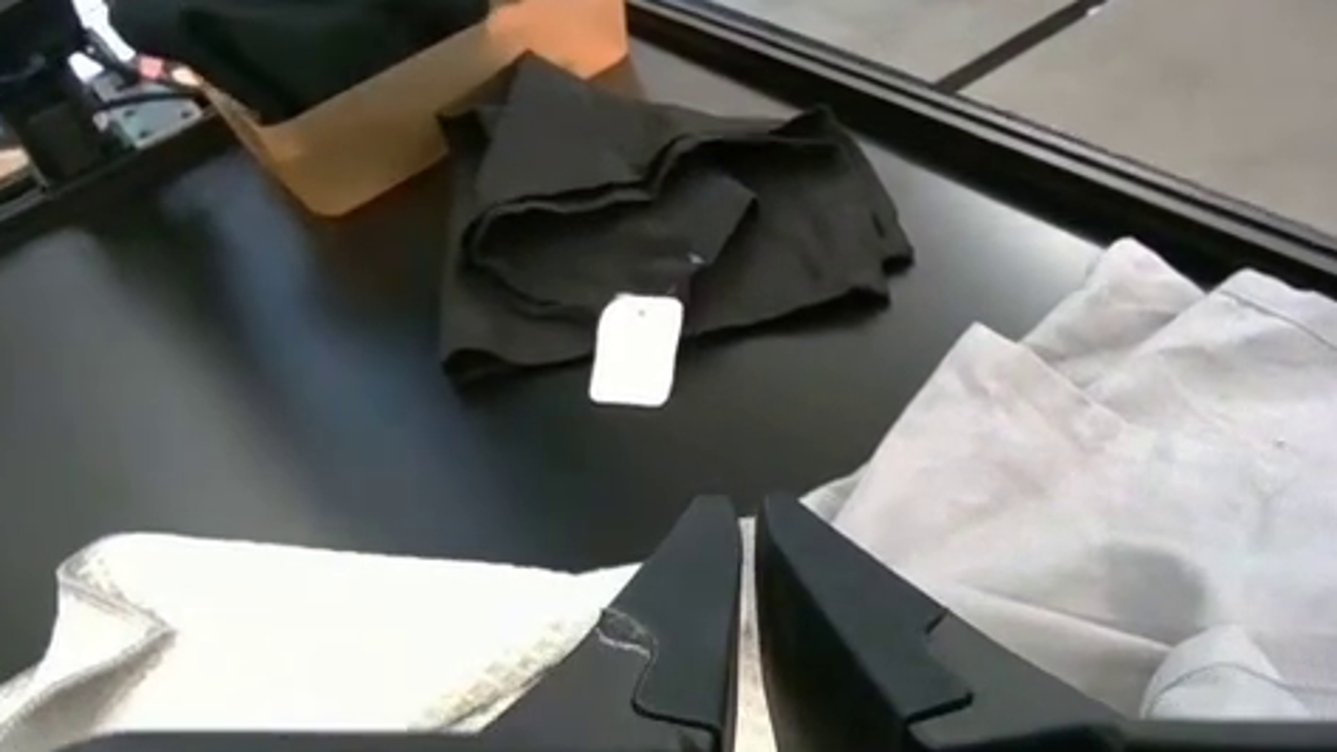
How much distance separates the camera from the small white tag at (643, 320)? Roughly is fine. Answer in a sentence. The estimated depth of the small white tag at (643, 320) from the camera is 403 millimetres.
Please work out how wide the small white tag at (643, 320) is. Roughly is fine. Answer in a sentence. From the image, the width of the small white tag at (643, 320) is estimated at 34 millimetres.
